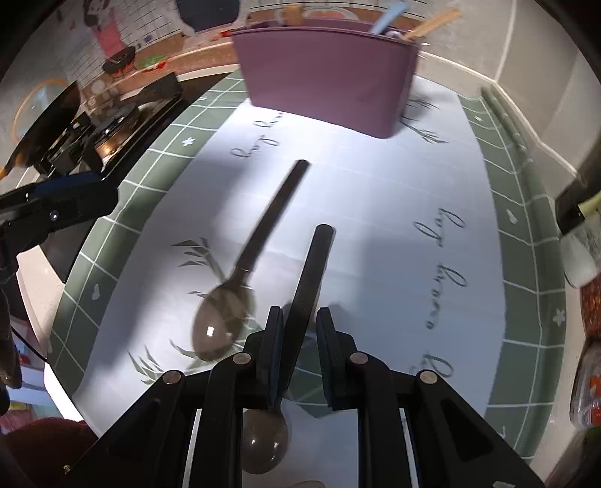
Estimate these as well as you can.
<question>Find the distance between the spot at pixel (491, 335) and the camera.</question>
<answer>Its depth is about 11.1 centimeters.</answer>
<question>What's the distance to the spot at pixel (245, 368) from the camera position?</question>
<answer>7.3 centimeters.</answer>
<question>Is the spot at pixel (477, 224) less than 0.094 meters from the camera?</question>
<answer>Nope.</answer>
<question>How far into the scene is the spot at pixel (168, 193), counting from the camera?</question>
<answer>The spot at pixel (168, 193) sits about 18.8 centimeters away.</answer>
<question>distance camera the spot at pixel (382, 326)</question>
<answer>Approximately 12.5 centimeters.</answer>
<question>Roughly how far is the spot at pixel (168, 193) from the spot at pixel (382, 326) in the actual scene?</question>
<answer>Roughly 21.0 centimeters.</answer>
